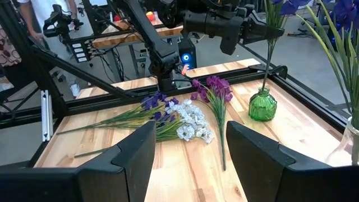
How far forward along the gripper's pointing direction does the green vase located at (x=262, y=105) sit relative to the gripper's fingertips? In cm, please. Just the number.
32.5
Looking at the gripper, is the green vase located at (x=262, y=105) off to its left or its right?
right
